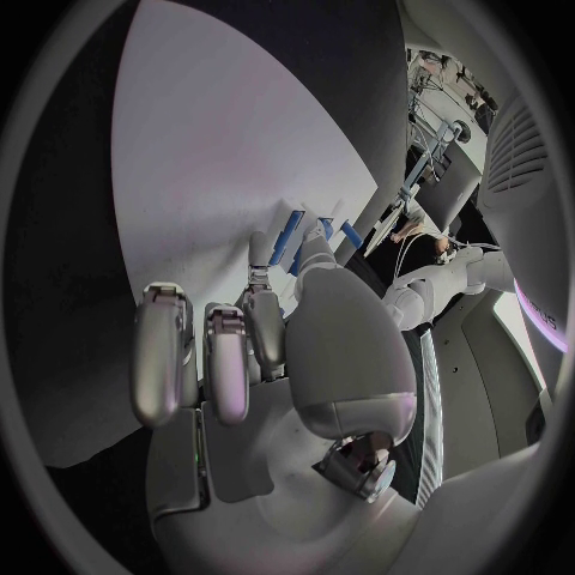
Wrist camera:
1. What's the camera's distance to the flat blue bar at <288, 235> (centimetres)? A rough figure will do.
About 14 cm from the camera.
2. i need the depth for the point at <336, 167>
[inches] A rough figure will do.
Maybe 6 in.
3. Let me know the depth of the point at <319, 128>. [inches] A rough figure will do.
Close to 4 in.
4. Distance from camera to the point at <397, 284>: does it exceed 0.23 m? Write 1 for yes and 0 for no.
1
